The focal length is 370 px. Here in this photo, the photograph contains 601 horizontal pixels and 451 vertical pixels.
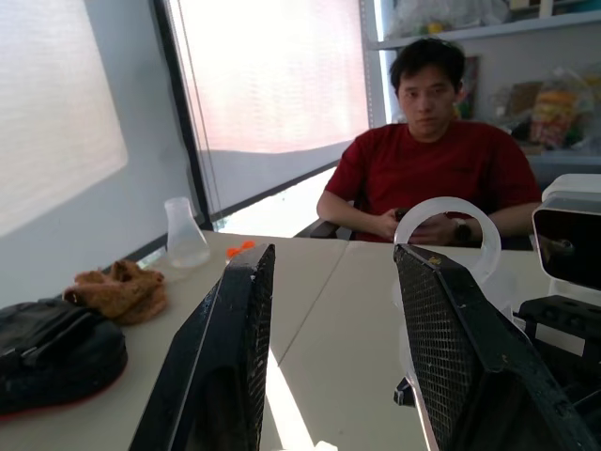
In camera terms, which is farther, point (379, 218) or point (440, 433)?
point (379, 218)

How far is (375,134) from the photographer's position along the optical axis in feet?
3.952

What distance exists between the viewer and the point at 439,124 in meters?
1.052

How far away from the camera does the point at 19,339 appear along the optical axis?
1.482 ft

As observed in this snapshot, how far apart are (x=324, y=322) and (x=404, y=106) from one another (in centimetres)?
75.8

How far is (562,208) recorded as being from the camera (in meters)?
0.159

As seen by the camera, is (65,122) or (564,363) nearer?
(564,363)

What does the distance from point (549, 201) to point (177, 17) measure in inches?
44.21

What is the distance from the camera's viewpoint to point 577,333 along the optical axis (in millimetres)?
152

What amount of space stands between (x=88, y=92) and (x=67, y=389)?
0.684 m

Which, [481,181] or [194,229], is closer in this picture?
[194,229]

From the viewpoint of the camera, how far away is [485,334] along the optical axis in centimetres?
6.3

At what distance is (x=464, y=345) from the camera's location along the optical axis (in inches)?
2.48

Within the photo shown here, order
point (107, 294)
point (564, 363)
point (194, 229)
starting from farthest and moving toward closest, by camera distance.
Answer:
point (194, 229) → point (107, 294) → point (564, 363)

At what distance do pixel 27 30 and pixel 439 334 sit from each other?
0.963 metres

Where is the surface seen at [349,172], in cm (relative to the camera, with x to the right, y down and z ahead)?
(15.9, -17.2, 121.0)

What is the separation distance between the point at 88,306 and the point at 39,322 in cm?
7.2

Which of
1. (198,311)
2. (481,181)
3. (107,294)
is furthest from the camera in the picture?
(481,181)

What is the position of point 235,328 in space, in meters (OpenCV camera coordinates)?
(-0.011, 0.018, 0.064)

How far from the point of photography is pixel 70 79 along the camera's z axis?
81.0 cm

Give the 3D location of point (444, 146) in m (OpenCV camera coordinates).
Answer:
(0.420, -0.231, 1.081)

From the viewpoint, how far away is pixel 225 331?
6.4 cm

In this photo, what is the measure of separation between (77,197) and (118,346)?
50.1 cm
